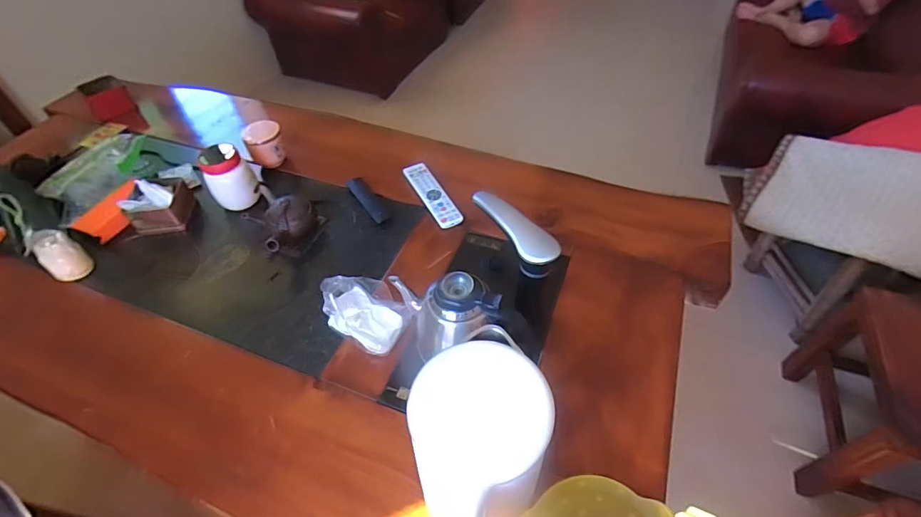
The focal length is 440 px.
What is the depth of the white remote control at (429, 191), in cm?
91.1
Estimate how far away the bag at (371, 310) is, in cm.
71.4
